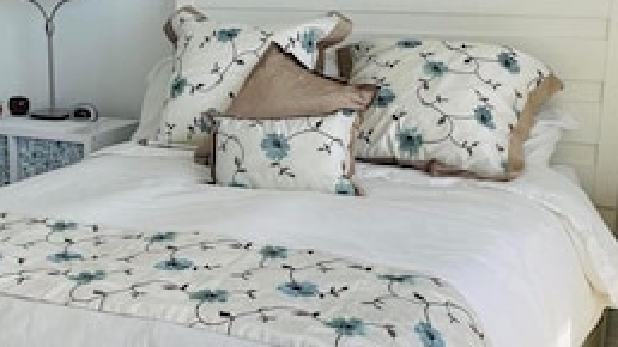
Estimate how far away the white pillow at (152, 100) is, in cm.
362.7
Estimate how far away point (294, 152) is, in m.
2.85
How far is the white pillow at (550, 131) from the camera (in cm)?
314.5
